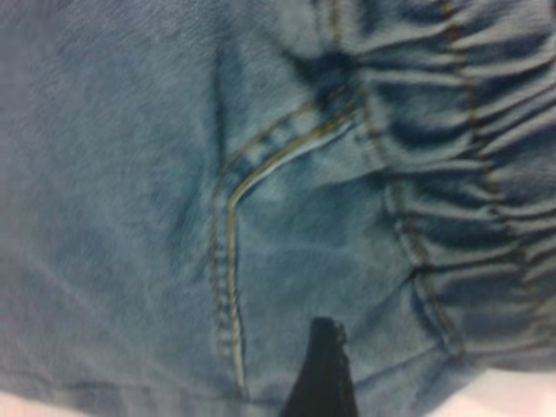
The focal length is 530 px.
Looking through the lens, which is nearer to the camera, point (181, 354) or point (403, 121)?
point (403, 121)

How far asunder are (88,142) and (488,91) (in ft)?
0.437

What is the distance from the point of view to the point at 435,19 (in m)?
0.121

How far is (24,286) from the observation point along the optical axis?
0.235 metres

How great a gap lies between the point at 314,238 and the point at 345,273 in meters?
0.013

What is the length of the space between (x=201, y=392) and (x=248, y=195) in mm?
83

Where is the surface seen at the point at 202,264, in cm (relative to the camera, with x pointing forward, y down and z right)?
(17.8, 1.7, -2.4)

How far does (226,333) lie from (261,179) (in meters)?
0.059

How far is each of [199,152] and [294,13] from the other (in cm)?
5.2

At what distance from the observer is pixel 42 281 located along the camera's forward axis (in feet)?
0.748

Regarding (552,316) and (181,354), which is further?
(181,354)

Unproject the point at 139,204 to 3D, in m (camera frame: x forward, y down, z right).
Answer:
(0.185, -0.003, -0.047)

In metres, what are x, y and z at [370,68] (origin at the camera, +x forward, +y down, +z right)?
(0.132, -0.036, 0.024)

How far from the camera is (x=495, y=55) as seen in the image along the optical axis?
11.7 cm

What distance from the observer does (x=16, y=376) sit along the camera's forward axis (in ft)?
0.871

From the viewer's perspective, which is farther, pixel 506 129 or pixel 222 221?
pixel 222 221

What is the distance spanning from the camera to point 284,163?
15.2cm

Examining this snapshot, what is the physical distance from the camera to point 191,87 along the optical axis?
0.526ft

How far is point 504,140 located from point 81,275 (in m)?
0.165

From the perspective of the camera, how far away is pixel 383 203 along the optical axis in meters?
0.142

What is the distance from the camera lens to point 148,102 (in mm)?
169
